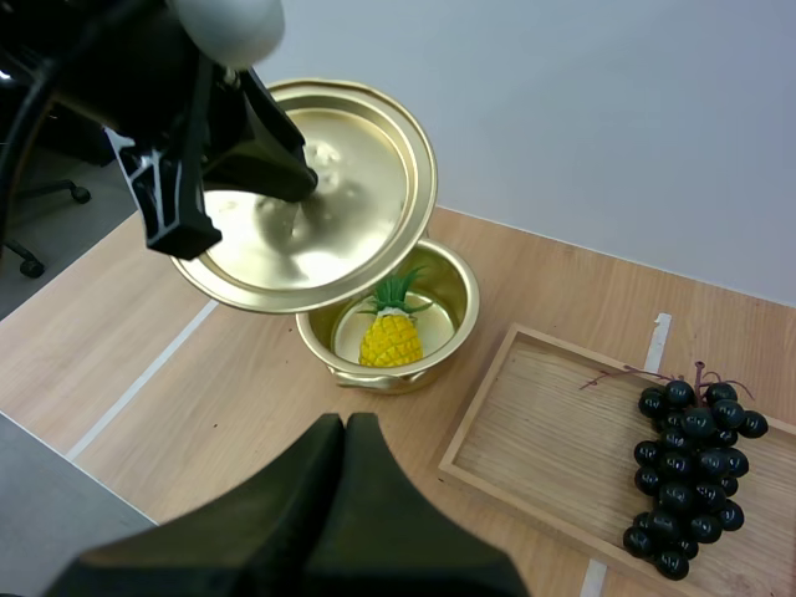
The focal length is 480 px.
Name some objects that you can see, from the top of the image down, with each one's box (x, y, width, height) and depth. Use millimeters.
- gold metal pot: [296, 239, 184, 155], 489 mm
- yellow toy pineapple: [359, 269, 73, 98], 421 mm
- wooden tray: [440, 325, 356, 272], 394 mm
- black grape bunch: [623, 362, 146, 219], 332 mm

